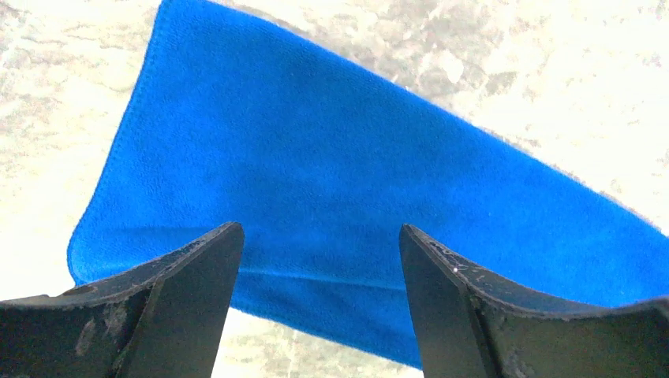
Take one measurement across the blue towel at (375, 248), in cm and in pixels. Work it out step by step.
Real size ~ 14.9 cm
Endpoints: (340, 341), (431, 105)
Apparent size = sqrt((431 - 340)**2 + (341 - 105)**2) = 253 px
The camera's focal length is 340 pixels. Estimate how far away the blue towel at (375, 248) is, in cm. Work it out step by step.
Depth = focal length * real size / apparent size = 340 * 14.9 / 253 = 20.0 cm
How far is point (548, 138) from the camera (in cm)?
20.9
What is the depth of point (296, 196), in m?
0.190
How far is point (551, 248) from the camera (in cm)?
21.0
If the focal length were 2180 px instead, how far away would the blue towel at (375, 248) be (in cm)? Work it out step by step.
Depth = focal length * real size / apparent size = 2180 * 14.9 / 253 = 128.4 cm
